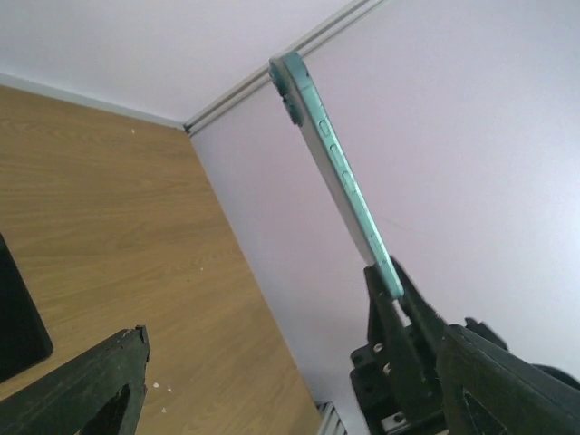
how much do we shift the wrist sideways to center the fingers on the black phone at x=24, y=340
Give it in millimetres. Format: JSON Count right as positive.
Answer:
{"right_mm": -255}
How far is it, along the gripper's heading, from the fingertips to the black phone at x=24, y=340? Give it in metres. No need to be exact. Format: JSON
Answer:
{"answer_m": 0.19}
